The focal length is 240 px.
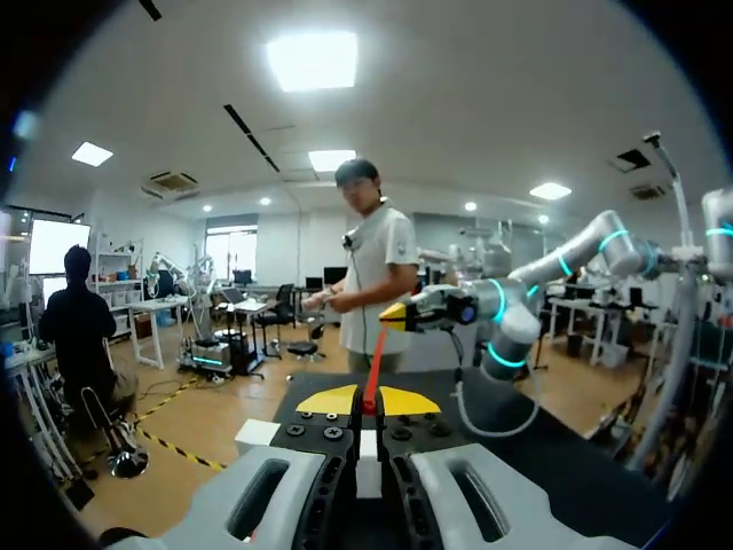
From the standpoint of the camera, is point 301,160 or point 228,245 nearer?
point 301,160

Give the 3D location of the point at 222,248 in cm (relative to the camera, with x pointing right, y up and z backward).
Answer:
(-341.5, 80.9, -477.6)

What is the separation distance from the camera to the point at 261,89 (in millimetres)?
1351

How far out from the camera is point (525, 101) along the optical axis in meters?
1.350

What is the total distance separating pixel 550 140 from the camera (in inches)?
71.76

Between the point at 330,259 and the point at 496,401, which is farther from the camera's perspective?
the point at 330,259

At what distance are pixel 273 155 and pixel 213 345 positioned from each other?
7.755 ft

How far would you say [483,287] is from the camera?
0.515 meters

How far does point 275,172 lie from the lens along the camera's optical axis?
3109 mm

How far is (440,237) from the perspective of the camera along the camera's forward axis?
483.8 centimetres

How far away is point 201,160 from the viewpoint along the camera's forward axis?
2274 millimetres

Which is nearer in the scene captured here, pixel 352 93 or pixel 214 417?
pixel 214 417

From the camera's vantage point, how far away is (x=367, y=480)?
0.264 meters

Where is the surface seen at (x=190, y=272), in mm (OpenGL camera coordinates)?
(-2265, 141, -2420)

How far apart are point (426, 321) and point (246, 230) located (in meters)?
5.331

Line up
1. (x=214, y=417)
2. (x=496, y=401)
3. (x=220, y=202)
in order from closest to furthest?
(x=496, y=401), (x=214, y=417), (x=220, y=202)

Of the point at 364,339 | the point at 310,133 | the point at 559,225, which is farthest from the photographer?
the point at 559,225

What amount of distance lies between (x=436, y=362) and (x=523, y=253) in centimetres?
442.4

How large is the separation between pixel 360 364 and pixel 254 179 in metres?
3.480

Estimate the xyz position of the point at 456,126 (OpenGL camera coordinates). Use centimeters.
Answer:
(87.4, 162.4, -202.5)

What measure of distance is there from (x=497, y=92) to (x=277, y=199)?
395.5 centimetres

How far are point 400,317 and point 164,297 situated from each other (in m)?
4.914

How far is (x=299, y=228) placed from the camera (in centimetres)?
481.5
